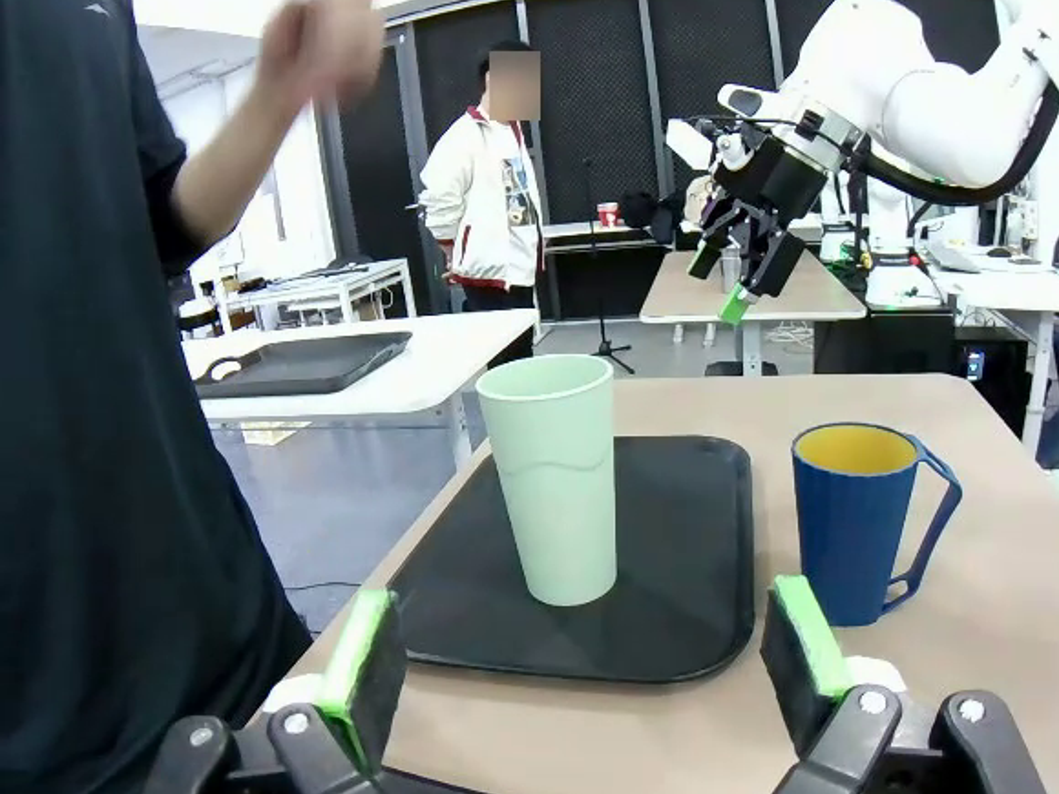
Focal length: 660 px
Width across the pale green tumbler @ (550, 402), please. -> About 7.2cm, judging by the image.
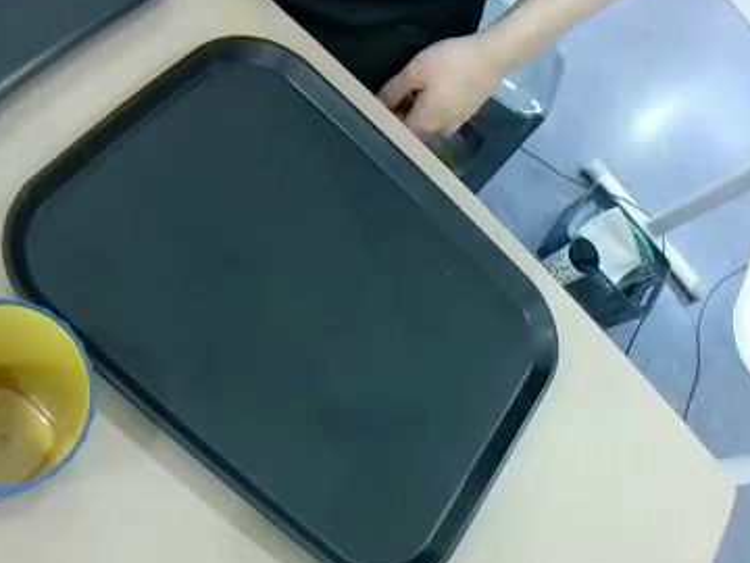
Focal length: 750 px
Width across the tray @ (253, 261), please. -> About 34.4cm, judging by the image.
